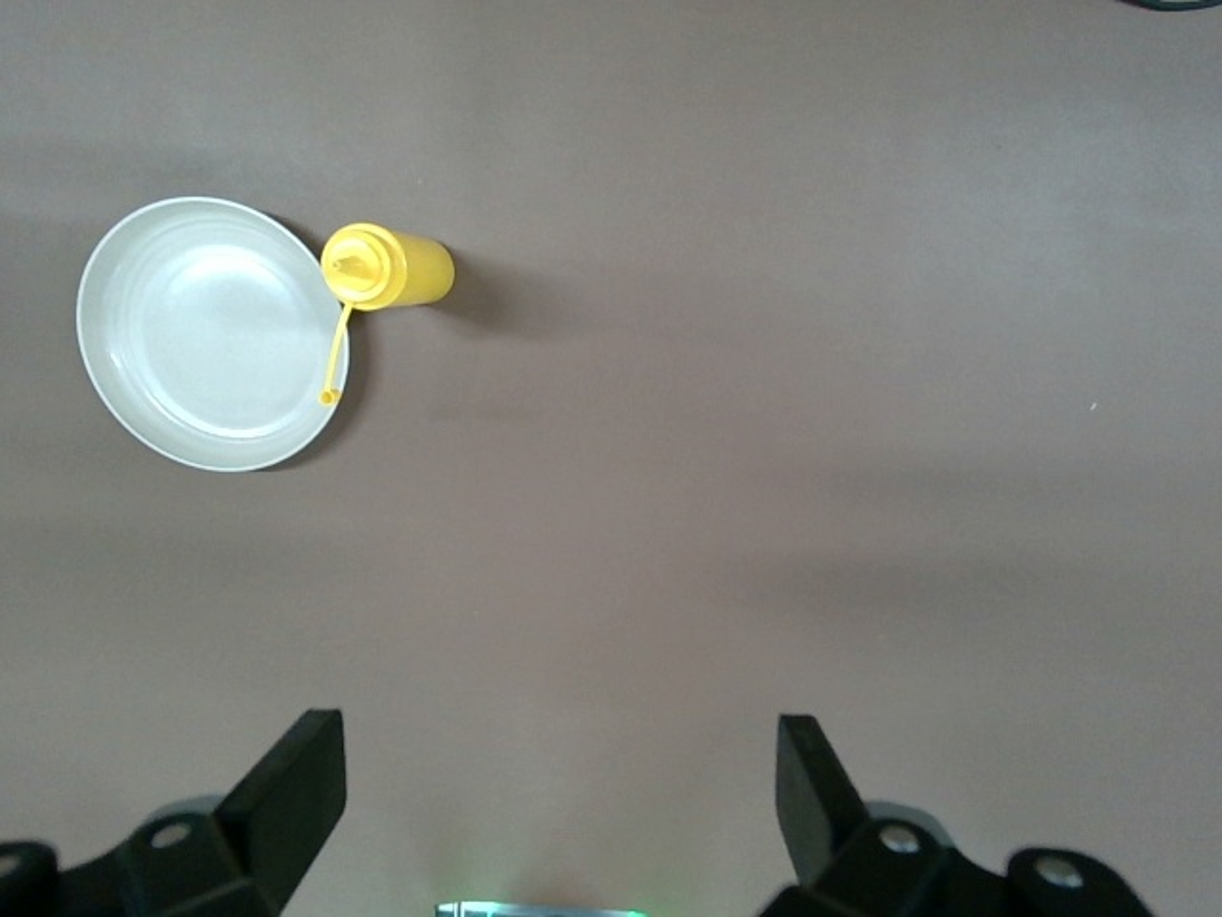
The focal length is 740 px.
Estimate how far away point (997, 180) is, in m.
0.523
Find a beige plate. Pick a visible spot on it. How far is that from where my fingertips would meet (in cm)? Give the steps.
Where the fingertips would meet: at (567, 731), depth ≈ 16.4 cm
Beige plate: at (201, 335), depth ≈ 55.4 cm
Ahead = object depth - fingertip depth = 55.4 - 16.4 = 39.0 cm
Right of the fingertips ≈ -30.2 cm
Down from the fingertips ≈ -15.5 cm
Distance = sqrt(ahead^2 + right^2 + down^2) = sqrt(39.0^2 + (-30.2)^2 + (-15.5)^2) = 51.7 cm
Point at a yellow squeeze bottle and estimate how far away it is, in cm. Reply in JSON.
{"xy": [386, 264], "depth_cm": 40.1}
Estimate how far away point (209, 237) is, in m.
0.533
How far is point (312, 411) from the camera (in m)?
0.555
